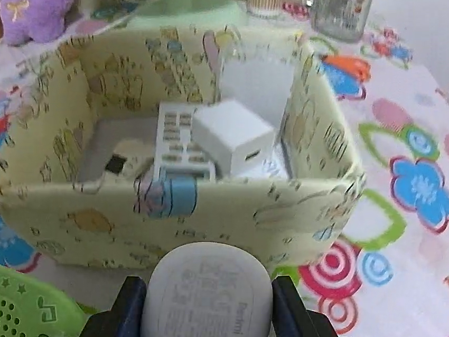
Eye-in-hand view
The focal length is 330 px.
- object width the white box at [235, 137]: 5 cm.
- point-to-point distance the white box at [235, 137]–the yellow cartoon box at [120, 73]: 12 cm.
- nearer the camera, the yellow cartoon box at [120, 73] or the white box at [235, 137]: The white box.
